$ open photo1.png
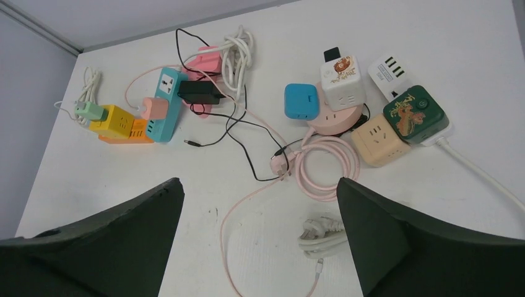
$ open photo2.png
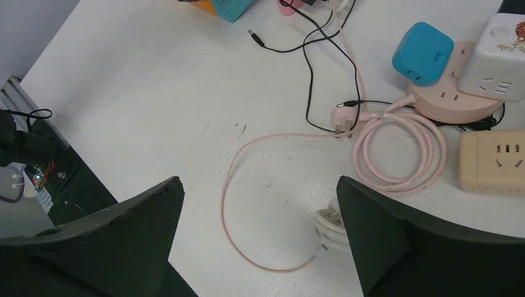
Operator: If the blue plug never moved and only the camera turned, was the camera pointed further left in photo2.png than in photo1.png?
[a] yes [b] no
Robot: a
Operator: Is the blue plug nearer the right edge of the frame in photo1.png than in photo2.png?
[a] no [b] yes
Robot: a
